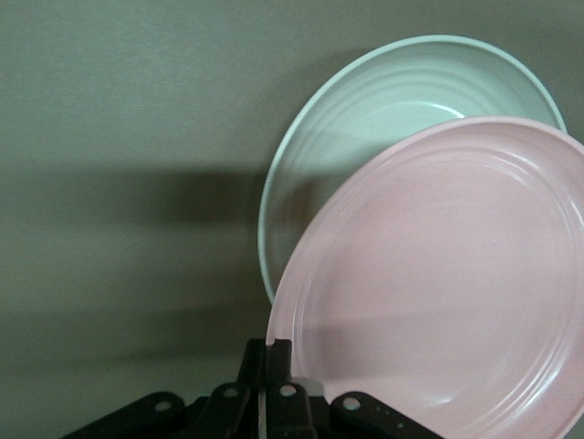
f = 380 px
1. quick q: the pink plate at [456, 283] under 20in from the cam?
yes
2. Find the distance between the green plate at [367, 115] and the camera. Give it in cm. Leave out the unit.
20.3
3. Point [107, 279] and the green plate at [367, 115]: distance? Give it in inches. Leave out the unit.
6.3
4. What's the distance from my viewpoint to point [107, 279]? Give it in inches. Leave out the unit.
7.7
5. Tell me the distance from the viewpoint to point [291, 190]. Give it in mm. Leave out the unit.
201
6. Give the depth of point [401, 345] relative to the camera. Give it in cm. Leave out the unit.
18.2
